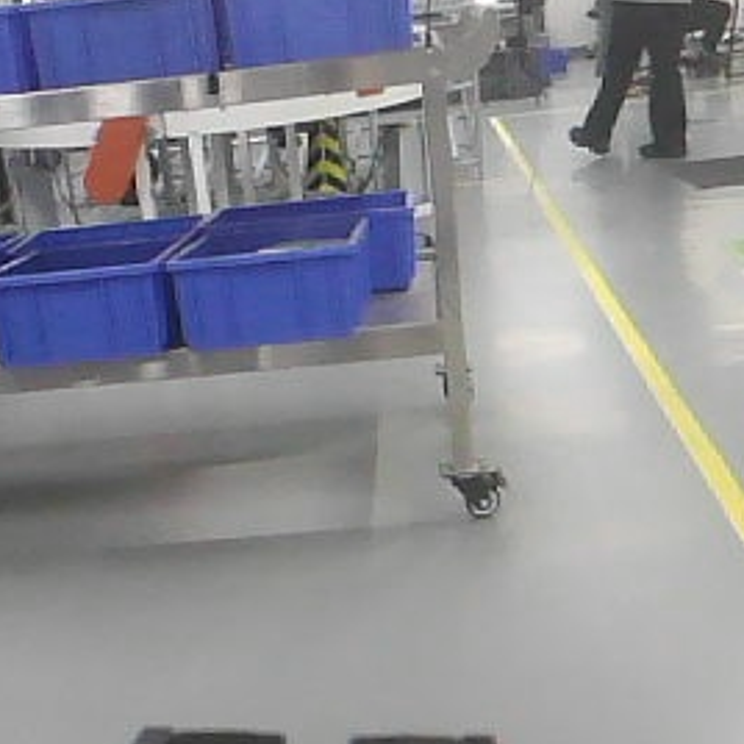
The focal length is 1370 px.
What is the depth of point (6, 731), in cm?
207.8
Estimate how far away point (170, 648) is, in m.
2.270
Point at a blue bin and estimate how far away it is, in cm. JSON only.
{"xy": [337, 9], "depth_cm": 242.5}
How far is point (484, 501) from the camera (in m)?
2.601
